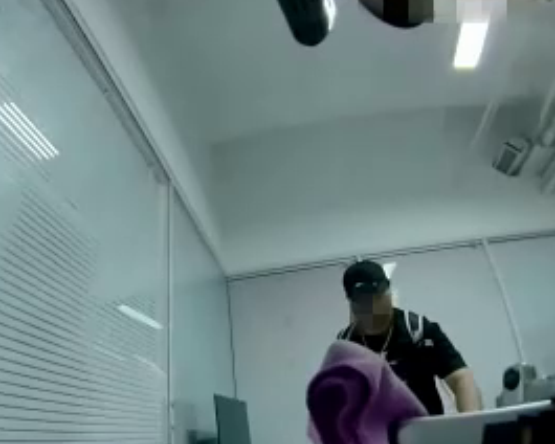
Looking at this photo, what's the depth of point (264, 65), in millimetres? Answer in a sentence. The estimated depth of point (264, 65) from the camera is 2736 millimetres.
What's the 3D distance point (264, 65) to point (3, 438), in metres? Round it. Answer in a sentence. The distance from point (264, 65) to point (3, 438) is 2.96 metres.
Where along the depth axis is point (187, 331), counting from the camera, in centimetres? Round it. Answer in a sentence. Point (187, 331) is at a depth of 145 centimetres.
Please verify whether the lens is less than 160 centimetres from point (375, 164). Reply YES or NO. NO
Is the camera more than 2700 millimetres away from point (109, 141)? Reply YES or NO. NO
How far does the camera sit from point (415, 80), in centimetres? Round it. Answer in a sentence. Seen from the camera, point (415, 80) lies at a depth of 304 centimetres.
